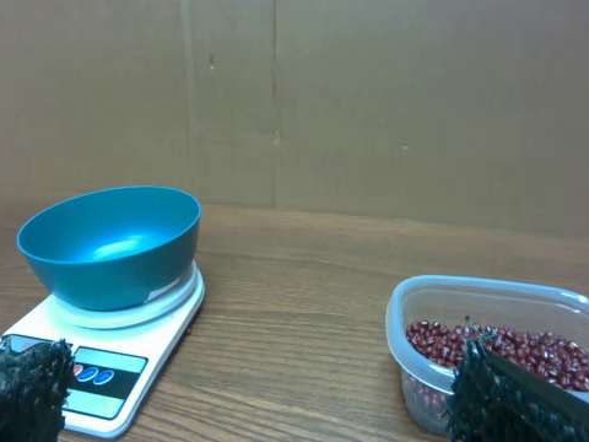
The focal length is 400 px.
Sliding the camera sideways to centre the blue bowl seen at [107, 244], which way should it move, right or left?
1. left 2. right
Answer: 1
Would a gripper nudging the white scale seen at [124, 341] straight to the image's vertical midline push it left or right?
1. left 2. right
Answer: 2
